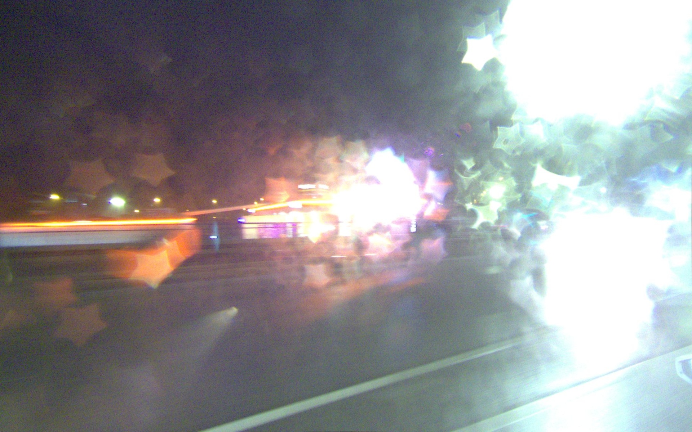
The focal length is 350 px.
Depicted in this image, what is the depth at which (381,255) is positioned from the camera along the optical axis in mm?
11580

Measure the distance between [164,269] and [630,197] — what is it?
206ft

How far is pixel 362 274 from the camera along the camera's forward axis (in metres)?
8.56

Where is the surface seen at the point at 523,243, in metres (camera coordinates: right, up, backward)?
(7.99, -1.09, -16.20)

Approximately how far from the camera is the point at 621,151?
20.1m

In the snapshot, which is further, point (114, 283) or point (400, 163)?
point (400, 163)

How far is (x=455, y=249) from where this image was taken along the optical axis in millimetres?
12945

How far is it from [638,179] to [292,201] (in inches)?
1112

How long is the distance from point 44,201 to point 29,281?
1087 inches

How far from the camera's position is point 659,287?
309 inches

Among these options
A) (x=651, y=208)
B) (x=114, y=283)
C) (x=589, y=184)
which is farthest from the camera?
(x=651, y=208)

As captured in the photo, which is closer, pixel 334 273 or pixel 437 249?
pixel 334 273

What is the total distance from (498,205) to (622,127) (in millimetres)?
40275

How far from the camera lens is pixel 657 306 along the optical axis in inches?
249

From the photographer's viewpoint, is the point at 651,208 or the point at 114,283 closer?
the point at 114,283

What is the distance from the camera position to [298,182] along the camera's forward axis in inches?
1442

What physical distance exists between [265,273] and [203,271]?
133 cm

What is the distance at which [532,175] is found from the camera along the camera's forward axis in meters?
22.6

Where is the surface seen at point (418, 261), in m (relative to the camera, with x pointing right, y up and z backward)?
(2.11, -1.26, -10.71)

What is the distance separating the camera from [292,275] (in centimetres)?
838

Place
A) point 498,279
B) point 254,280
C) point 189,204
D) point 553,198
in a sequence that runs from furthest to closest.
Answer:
point 553,198, point 189,204, point 498,279, point 254,280

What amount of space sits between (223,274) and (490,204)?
57.6 meters

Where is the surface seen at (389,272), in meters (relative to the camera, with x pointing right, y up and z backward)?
(1.03, -1.31, -8.95)
